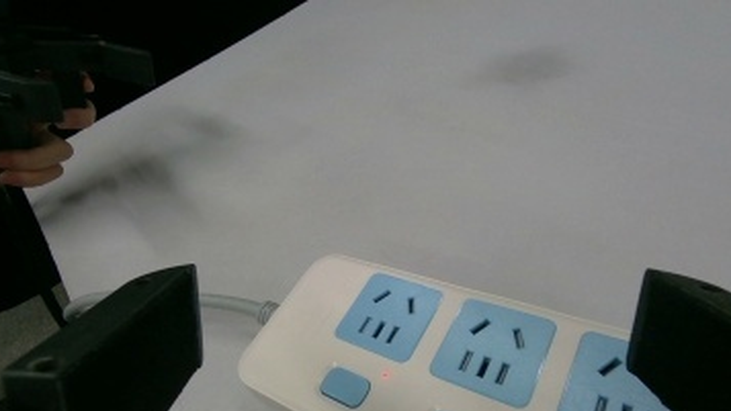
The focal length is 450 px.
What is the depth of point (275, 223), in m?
0.287
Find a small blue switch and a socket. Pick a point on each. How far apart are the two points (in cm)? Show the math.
Small blue switch: at (345, 387), depth: about 15.8 cm
Socket: at (490, 356), depth: about 14.9 cm
Gap across the image: about 5.1 cm
Depth gap = 15.8 - 14.9 = 0.9 cm
Straight-line distance = sqrt(gap across the image^2 + depth gap^2) = sqrt(5.1^2 + 0.9^2) = 5.2 cm
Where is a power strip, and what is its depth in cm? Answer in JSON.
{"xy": [476, 385], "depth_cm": 14.4}
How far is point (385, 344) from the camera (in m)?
0.164
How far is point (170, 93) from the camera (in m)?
0.534
